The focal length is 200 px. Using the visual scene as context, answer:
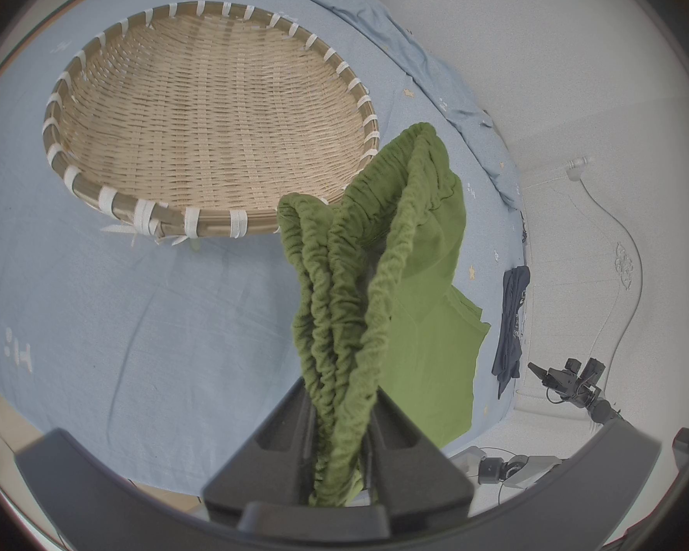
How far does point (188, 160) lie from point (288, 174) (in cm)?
9.8

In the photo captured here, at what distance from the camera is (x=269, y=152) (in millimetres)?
175

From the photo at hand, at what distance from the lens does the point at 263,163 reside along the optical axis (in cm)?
17.2

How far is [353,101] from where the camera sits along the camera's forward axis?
6.92 inches

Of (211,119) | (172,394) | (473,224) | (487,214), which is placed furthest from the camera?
(487,214)

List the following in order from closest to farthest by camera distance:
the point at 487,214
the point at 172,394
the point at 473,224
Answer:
the point at 172,394 → the point at 473,224 → the point at 487,214

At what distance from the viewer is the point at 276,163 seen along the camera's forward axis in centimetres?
17.8

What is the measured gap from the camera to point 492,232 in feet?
1.817

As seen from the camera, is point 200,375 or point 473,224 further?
point 473,224

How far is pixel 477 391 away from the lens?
1.418ft

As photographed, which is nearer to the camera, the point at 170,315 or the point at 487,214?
the point at 170,315

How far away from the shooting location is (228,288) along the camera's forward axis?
0.154m

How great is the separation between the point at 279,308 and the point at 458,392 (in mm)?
379

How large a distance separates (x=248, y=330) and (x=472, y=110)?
89.4 centimetres

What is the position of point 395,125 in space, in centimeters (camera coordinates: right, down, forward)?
(9.5, -27.1, 30.7)

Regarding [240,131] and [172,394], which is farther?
[240,131]

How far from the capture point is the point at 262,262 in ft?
0.564

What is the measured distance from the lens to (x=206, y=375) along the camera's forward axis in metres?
0.136

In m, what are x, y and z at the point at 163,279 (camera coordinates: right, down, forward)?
(-0.143, 0.004, 0.124)

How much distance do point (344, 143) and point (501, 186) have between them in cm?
84.0

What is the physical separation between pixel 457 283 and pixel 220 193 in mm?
414

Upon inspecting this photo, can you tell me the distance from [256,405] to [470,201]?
0.610 m

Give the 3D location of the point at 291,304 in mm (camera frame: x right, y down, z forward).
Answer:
(-49, 28, 184)
